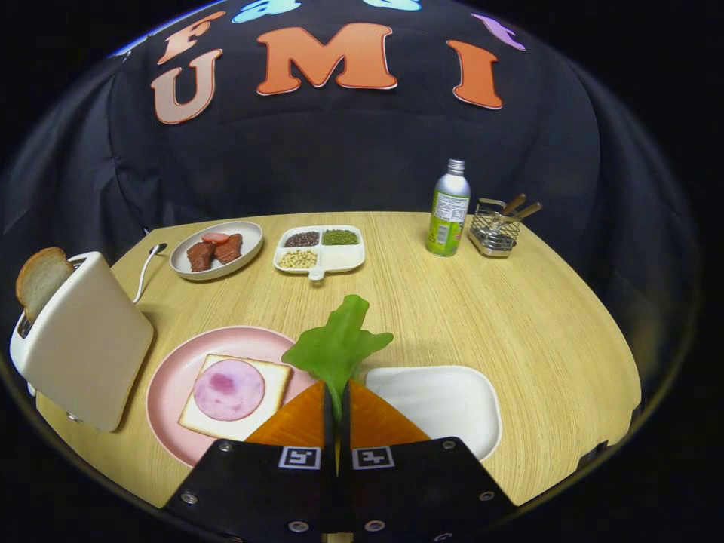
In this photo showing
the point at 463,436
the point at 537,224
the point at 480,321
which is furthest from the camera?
the point at 537,224

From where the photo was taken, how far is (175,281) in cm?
36.8

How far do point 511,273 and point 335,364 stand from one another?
0.40 meters

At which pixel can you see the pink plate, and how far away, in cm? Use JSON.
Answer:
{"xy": [173, 384], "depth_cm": 18.1}

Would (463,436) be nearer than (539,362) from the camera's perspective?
Yes

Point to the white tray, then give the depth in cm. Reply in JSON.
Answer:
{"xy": [452, 407], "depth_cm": 19.5}

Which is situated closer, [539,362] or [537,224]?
[539,362]

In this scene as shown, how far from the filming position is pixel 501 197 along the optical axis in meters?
0.65

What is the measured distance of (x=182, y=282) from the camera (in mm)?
367

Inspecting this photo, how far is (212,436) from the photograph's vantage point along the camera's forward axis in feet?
0.46

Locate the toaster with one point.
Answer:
[87, 340]

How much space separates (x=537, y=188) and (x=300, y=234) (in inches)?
29.13

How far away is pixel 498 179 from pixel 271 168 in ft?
2.17

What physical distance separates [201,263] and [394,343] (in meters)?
0.36

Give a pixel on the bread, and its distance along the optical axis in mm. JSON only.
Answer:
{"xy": [193, 415], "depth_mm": 152}

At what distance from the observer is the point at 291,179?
2.081ft

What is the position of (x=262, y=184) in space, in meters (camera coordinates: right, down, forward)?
(-0.284, -0.298, 0.644)

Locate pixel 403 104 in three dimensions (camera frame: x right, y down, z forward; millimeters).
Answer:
(120, -491, 487)

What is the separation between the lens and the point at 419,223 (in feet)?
1.90

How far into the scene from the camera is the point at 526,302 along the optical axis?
0.34m

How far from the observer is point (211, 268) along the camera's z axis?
15.66 inches
